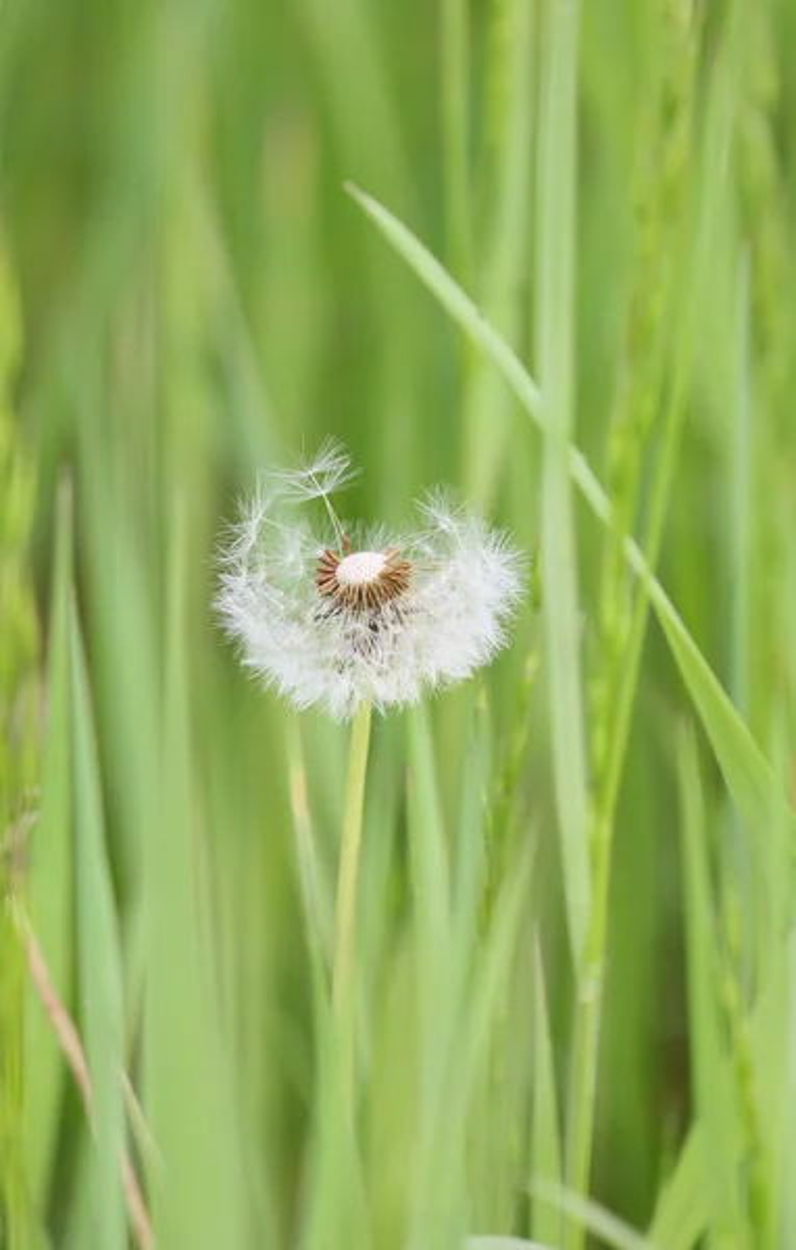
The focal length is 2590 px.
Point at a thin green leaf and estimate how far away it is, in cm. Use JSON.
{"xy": [51, 884], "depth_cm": 38.1}
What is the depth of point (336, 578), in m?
0.35
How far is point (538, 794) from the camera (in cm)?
43.7
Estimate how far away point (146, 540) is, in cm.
45.5
